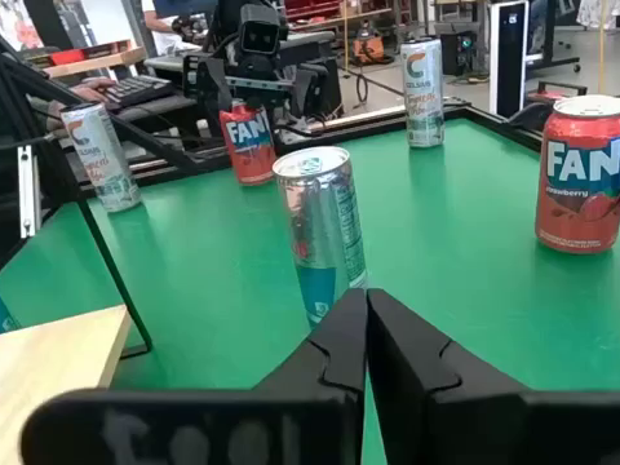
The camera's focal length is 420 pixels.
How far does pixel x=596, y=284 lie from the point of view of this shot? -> Roughly 318 millimetres from the viewpoint.
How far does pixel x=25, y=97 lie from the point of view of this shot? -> Roughly 656 millimetres from the viewpoint.
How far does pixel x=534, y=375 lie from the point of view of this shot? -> Roughly 255 millimetres from the viewpoint.
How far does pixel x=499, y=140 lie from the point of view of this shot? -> Roughly 642 millimetres from the viewpoint.
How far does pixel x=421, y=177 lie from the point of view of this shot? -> Roughly 563 millimetres from the viewpoint.
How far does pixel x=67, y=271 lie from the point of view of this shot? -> Roughly 502 millimetres from the viewpoint.
